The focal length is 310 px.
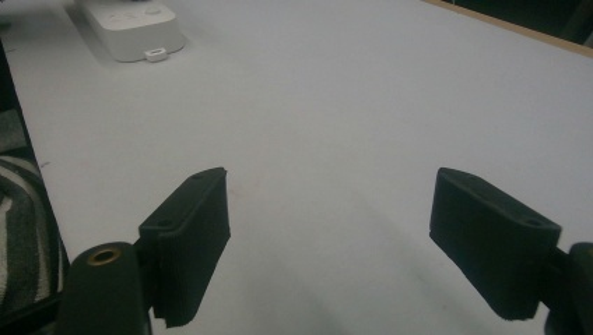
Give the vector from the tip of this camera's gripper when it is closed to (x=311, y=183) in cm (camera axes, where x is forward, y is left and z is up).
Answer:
(7.8, -0.1, -0.4)

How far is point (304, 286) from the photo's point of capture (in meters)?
0.14

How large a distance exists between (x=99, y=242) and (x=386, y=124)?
0.20 meters

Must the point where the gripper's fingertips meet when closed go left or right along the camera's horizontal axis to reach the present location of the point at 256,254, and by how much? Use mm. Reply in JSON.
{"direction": "left", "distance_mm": 29}

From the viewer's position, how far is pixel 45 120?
0.732ft

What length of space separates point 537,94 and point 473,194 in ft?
0.92

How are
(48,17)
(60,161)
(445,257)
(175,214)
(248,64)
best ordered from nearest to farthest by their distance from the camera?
(175,214), (445,257), (60,161), (248,64), (48,17)

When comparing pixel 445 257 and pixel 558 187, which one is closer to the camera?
pixel 445 257

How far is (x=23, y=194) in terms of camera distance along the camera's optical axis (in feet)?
0.63

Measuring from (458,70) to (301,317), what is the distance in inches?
11.50

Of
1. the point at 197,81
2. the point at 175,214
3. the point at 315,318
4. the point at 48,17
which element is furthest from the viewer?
the point at 48,17

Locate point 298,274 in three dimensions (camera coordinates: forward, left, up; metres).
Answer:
(0.148, -0.001, -0.052)

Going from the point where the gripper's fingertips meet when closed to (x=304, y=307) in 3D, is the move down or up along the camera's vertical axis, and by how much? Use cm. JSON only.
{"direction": "down", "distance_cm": 5.7}

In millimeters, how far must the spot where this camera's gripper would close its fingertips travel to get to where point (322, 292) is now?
60

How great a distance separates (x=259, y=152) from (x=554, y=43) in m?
0.42

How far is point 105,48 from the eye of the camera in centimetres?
31.1

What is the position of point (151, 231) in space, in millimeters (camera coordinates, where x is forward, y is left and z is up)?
(66, 31, -14)

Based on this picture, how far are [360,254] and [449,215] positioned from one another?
0.238 feet

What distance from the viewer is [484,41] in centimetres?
36.9

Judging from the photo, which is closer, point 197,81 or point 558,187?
point 558,187

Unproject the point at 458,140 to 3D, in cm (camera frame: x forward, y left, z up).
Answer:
(22.8, -12.2, 2.0)

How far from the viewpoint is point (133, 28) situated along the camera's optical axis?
0.28 metres

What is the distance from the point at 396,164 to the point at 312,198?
6.7cm

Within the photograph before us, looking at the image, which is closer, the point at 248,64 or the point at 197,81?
the point at 197,81

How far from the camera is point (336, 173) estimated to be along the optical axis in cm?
19.7

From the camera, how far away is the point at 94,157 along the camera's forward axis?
0.651ft

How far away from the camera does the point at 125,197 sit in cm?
17.6
